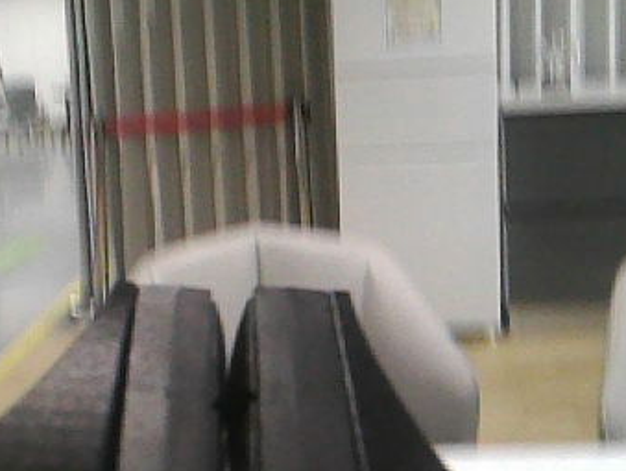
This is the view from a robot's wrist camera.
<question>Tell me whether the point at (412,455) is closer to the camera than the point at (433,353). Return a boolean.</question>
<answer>true</answer>
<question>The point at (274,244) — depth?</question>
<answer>~129.6 centimeters</answer>
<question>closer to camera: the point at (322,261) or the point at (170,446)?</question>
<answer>the point at (170,446)</answer>
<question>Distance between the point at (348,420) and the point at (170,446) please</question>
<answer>~1.7 centimeters</answer>
